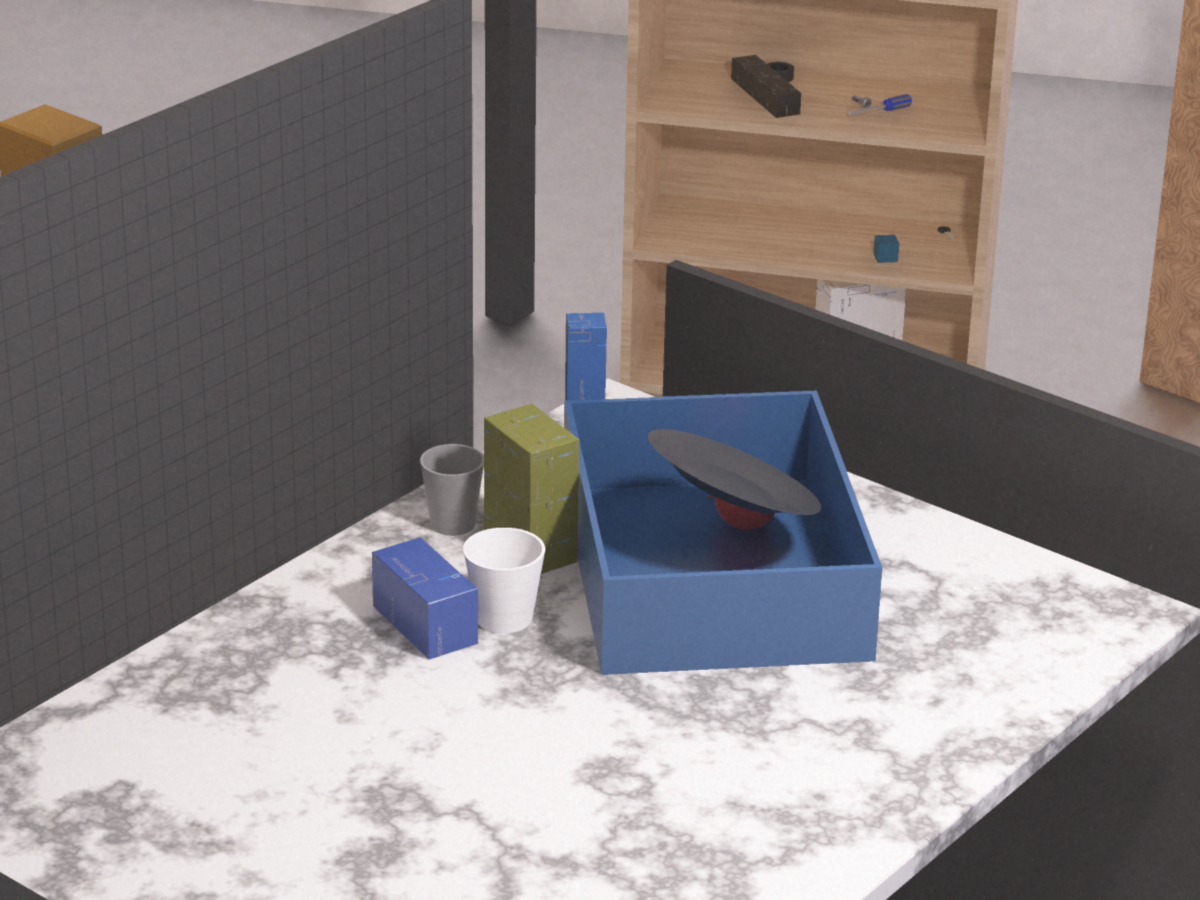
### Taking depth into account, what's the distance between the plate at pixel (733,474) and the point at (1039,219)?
approx. 8.9 ft

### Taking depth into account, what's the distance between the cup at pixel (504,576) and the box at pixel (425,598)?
approx. 0.3 ft

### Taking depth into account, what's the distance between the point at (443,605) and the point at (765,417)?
approx. 1.7 ft

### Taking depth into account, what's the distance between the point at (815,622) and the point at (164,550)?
approx. 2.8 ft

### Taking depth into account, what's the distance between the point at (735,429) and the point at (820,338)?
approx. 0.8 ft

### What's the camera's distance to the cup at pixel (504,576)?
approx. 10.8 ft

